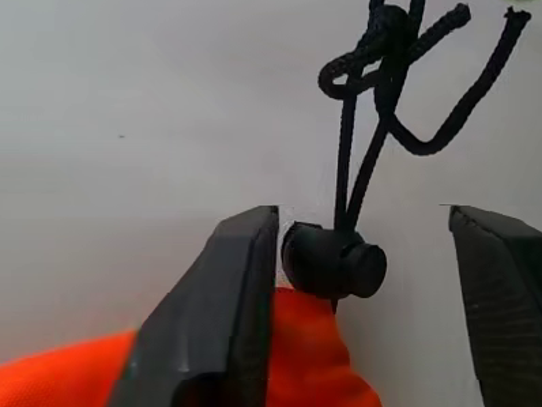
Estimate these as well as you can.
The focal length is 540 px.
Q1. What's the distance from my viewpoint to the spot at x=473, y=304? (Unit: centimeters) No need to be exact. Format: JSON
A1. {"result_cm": 9}

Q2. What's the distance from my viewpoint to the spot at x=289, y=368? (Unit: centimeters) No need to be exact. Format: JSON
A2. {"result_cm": 11}

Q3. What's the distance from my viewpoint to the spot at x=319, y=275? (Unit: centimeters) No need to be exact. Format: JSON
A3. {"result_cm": 10}

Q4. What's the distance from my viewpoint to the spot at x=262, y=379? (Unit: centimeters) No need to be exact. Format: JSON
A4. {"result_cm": 8}

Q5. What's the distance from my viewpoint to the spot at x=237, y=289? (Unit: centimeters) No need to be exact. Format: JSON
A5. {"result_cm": 7}

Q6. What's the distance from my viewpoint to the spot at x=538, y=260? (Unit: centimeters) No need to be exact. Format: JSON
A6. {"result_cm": 7}

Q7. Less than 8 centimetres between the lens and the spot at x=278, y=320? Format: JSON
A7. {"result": false}

